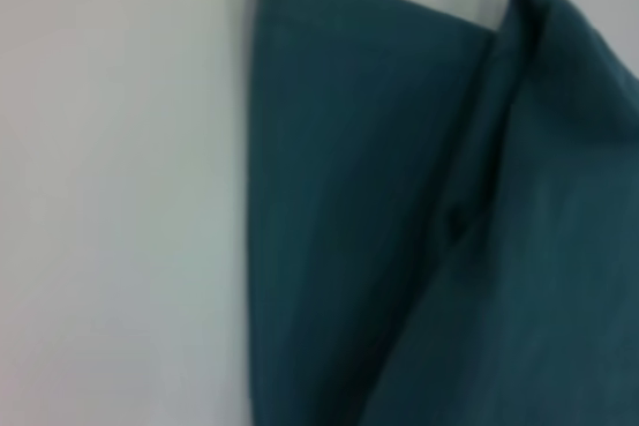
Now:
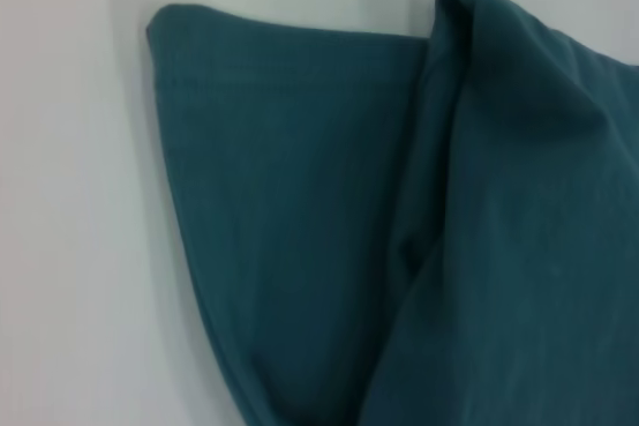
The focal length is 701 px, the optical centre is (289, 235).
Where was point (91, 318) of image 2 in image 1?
[169, 221]
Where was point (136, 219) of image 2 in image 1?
[218, 141]
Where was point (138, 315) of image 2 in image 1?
[209, 228]
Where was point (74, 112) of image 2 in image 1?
[179, 29]
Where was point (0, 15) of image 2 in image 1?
out of view
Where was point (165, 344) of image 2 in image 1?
[228, 260]
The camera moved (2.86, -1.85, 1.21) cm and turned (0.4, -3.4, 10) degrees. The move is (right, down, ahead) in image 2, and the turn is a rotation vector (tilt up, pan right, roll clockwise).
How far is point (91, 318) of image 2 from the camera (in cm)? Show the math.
In image 1: (169, 221)
Lens distortion: small
With the camera's turn undone = (169, 221) rotated by (-0.4, 3.4, -10) degrees = (211, 243)
Shift in x = 211 - 91 = 120 px
Pixels from centre = 211 - 289 = -78 px
Depth = (focal length · move right - pixels from centre · move ahead) / shift = (701 · 2.86 - (-78) · 1.21) / 120 = (2004.86 - (-94.38)) / 120 = 2099.24 / 120 = 17.5 cm
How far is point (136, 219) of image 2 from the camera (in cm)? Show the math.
In image 1: (218, 141)
Lens distortion: small
With the camera's turn undone = (218, 141) rotated by (-0.4, 3.4, -10) degrees = (245, 156)
Shift in x = 245 - 136 = 109 px
Pixels from centre = 245 - 289 = -44 px
Depth = (focal length · move right - pixels from centre · move ahead) / shift = (701 · 2.86 - (-44) · 1.21) / 109 = (2004.86 - (-53.24)) / 109 = 2058.1 / 109 = 18.9 cm
